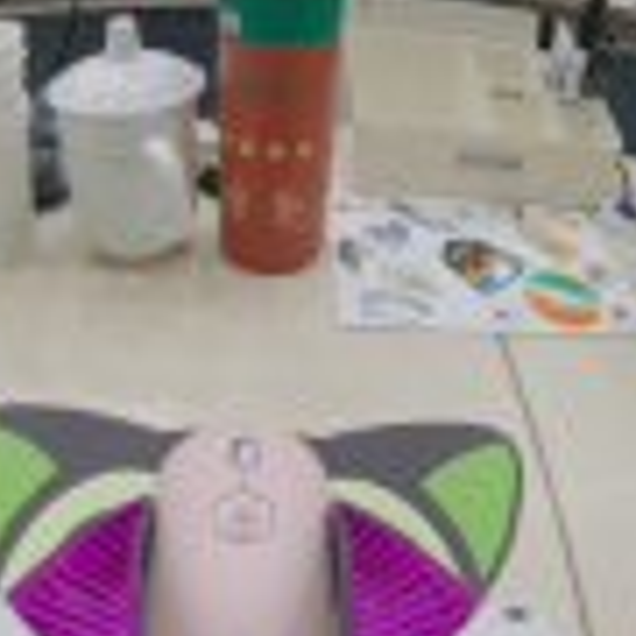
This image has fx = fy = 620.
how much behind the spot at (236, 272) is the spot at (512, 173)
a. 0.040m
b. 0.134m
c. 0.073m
c.
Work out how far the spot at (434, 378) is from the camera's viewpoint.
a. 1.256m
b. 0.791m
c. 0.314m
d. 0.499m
c.
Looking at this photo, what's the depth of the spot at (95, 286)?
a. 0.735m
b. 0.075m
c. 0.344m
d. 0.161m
c.
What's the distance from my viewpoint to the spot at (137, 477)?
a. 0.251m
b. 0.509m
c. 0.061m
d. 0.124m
a.
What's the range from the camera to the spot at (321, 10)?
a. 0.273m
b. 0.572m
a.
